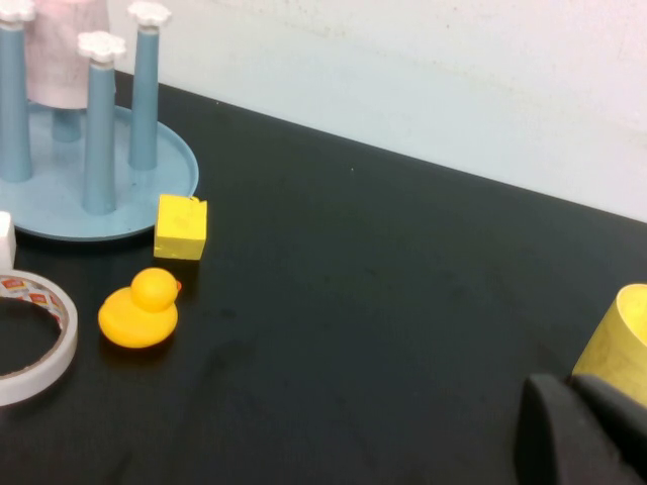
How far does point 262,107 sit from the yellow cylinder @ 619,338 (inches)?
=> About 13 inches.
How far from the camera would you say the yellow cylinder @ 619,338 is (inches)?
=> About 14 inches.
I need to know which is nearer the camera, point 521,388 or point 262,107.
=> Point 521,388.
Distance of point 295,357 from the lens (inches)?
=> About 14 inches.
Which is nearer in depth, point 222,301 or point 53,388?
=> Point 53,388.
Quick check: how far is point 53,388 from point 114,461 (inches)?
=> About 2 inches.
